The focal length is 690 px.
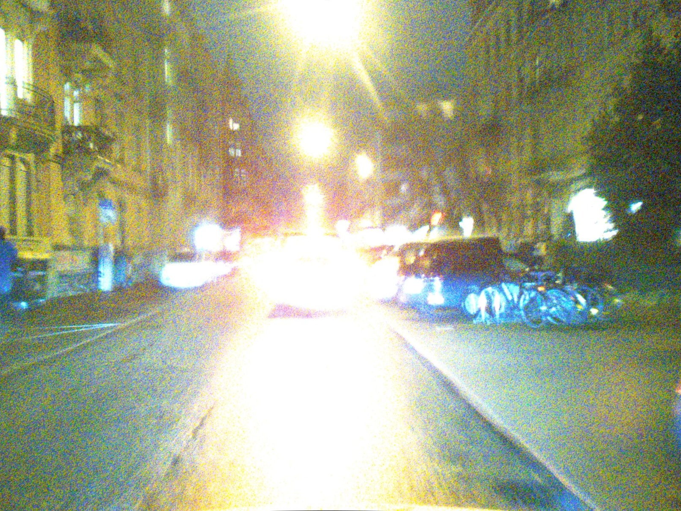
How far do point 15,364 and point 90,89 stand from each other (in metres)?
16.8

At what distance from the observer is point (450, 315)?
49.0ft

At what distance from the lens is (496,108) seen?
146 feet

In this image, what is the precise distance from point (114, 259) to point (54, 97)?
637 cm

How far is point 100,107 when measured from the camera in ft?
87.4

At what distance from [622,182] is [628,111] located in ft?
5.73

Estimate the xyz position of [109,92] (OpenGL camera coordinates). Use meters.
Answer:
(-9.18, 6.16, -27.04)

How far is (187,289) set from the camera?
975 inches

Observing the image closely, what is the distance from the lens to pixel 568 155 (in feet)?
103

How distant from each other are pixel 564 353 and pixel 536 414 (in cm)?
349

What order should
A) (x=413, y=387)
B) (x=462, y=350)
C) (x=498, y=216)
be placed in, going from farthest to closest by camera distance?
(x=498, y=216) > (x=462, y=350) > (x=413, y=387)

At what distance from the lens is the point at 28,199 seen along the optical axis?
19.3m

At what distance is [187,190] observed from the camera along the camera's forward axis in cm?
4442

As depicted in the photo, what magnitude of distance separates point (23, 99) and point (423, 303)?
12.5m

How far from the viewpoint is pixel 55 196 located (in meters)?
20.9

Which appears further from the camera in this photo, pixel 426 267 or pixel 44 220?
pixel 44 220

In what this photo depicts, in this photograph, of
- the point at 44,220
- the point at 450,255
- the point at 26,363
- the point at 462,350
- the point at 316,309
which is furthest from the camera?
the point at 44,220

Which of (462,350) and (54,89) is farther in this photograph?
(54,89)

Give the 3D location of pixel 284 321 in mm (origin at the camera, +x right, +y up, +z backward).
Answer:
(-1299, -1453, -15900)

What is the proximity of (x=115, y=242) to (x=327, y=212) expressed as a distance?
27.3 metres

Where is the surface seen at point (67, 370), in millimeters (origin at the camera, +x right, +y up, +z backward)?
(-3513, -1405, -8766)

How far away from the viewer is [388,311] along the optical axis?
17.4 m
